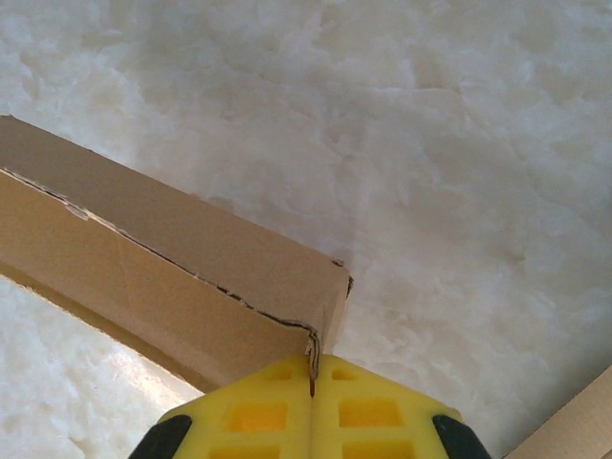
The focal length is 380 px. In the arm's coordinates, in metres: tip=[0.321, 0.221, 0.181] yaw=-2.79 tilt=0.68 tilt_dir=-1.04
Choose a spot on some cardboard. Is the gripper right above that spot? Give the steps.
Cardboard: at (279, 306)
Going straight down, the gripper lands at: (342, 337)
Error right in the picture ≈ -0.004 m
Error up in the picture ≈ 0.016 m
Picture right, in the arm's axes = (cos(yaw), sin(yaw)) = (cos(-2.79), sin(-2.79)) = (-0.939, -0.344)
Picture up, in the arm's axes = (-sin(yaw), cos(yaw)) = (0.344, -0.939)
Move = error right × picture right + error up × picture up = -0.004 × (-0.939, -0.344) + 0.016 × (0.344, -0.939) = (0.009, -0.014) m
Target = tip + move = (0.321, 0.221) + (0.009, -0.014) = (0.330, 0.207) m
Distance to move = √(0.009² + (-0.014)²) = 0.017 m
Lined up (within 0.02 m)? 0.017 < 0.02, so yes
